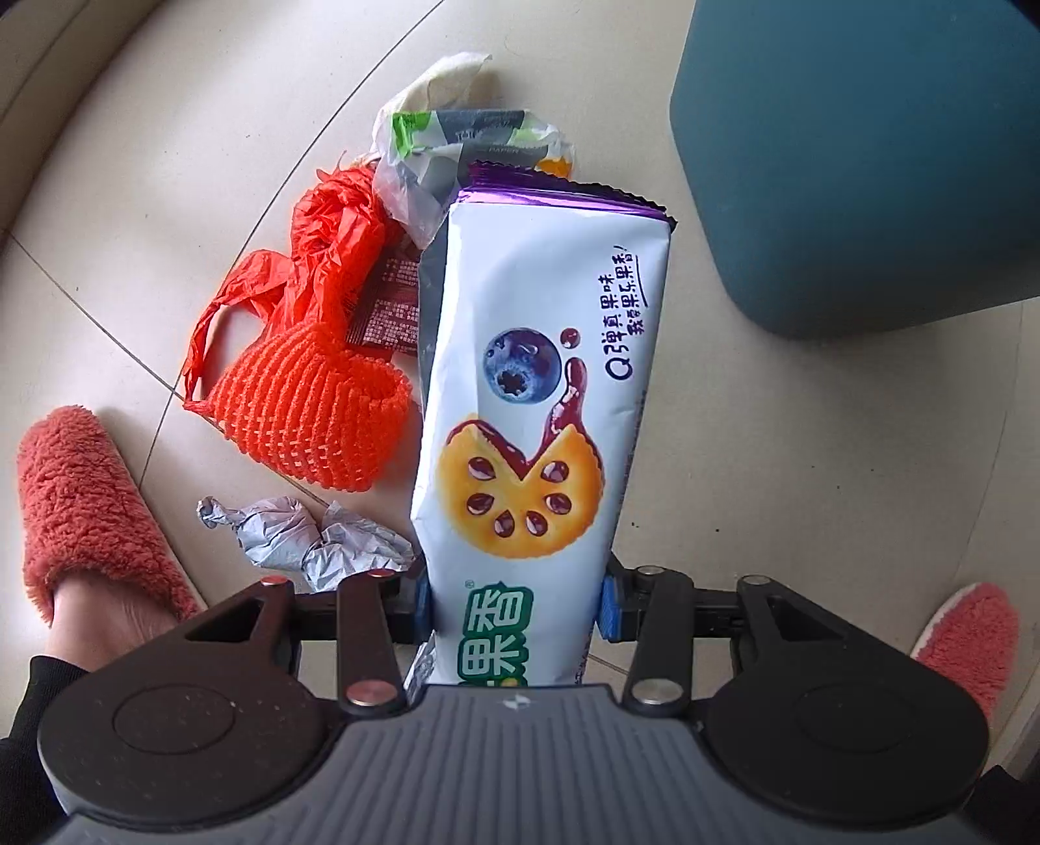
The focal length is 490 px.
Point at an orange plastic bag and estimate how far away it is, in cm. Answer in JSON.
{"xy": [319, 254], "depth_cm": 23.1}
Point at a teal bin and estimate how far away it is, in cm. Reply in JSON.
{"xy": [865, 156], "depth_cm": 11.4}
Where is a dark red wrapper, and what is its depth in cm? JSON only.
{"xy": [390, 312], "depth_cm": 24.3}
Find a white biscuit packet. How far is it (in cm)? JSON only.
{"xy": [540, 390], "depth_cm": 9.4}
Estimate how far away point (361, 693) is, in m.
0.061
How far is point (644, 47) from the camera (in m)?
0.286
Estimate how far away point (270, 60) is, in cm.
30.3
